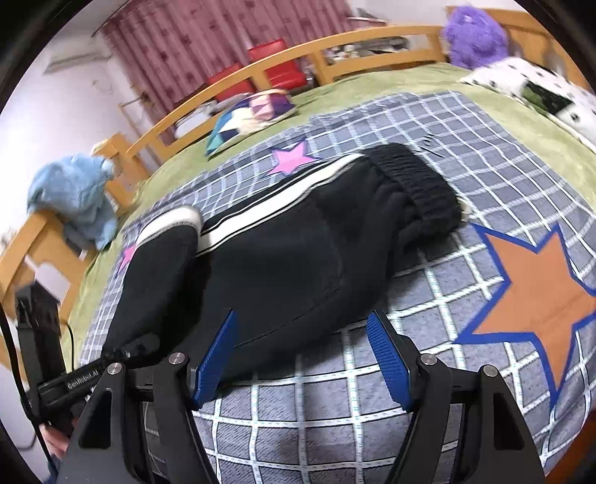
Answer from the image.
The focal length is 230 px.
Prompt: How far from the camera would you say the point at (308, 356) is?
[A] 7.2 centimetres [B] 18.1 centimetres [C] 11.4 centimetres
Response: B

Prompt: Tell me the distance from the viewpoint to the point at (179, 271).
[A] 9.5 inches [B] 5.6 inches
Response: A

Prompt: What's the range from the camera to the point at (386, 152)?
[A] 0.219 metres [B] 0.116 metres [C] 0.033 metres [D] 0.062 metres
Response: A

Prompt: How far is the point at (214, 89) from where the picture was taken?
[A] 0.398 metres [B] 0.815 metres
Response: B

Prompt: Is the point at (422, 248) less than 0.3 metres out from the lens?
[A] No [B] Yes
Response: B

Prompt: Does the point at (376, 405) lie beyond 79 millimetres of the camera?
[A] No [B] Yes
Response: B

